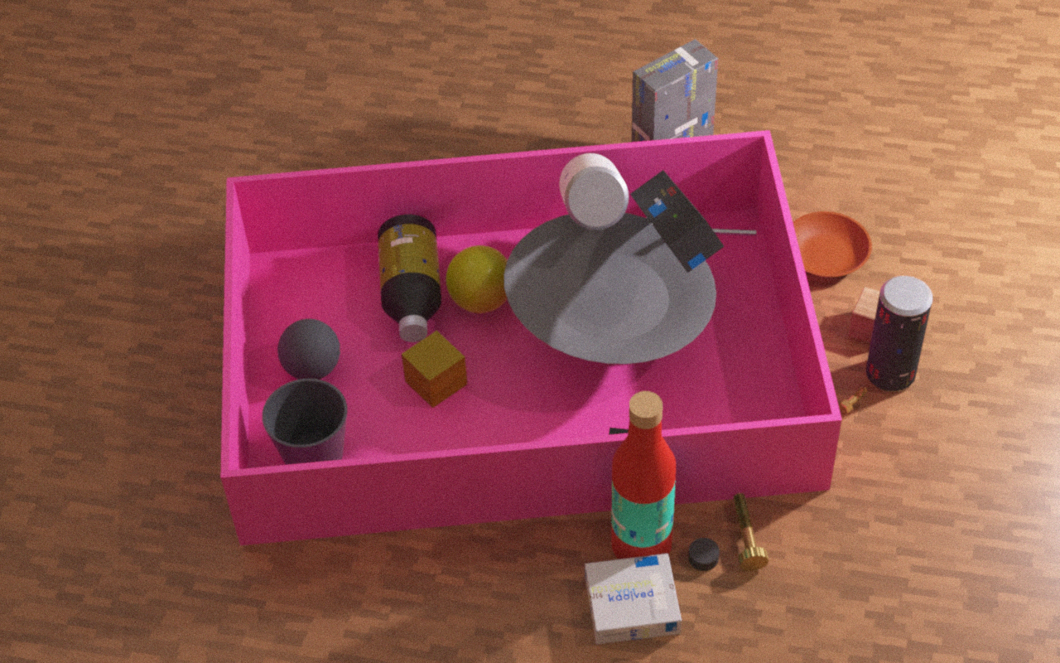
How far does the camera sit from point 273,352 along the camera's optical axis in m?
1.981

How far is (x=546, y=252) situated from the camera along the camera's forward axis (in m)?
1.957

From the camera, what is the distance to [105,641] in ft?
5.785

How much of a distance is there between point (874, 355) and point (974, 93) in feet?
1.571

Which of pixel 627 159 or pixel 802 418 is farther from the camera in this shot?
pixel 627 159

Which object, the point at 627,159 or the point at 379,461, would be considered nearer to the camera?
the point at 379,461

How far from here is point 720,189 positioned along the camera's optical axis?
206.4cm

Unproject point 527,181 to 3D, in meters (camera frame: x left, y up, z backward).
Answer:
(0.002, 0.168, -2.024)

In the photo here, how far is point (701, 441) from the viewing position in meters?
1.762

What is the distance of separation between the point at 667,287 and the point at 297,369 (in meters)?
0.403

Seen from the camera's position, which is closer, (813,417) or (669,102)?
(813,417)

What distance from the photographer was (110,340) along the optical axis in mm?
2003

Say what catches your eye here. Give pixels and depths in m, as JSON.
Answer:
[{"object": "box", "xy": [632, 598], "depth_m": 1.745}, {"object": "plate", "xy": [607, 291], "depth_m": 1.934}]

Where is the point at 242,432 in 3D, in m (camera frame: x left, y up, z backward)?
(0.295, -0.103, -1.864)

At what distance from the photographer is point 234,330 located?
1.878m

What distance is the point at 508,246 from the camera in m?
2.069

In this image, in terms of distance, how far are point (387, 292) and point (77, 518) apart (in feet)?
1.312

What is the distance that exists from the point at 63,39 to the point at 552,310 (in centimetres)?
82.4
